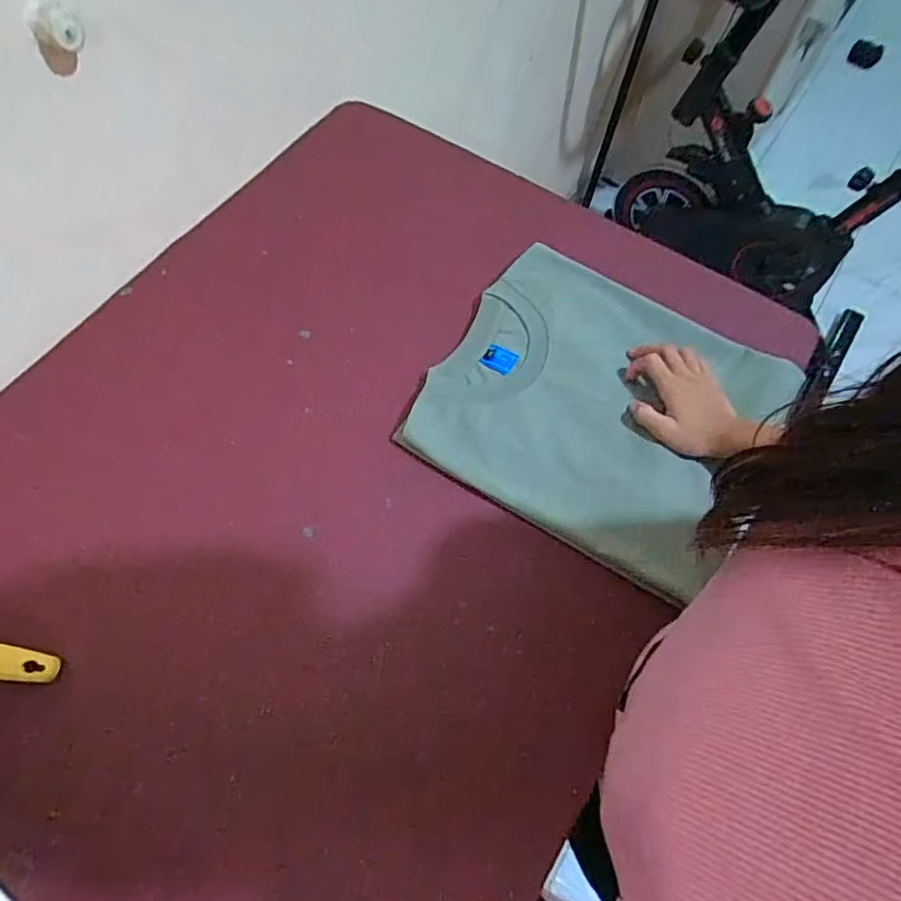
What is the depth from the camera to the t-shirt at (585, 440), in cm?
56.4
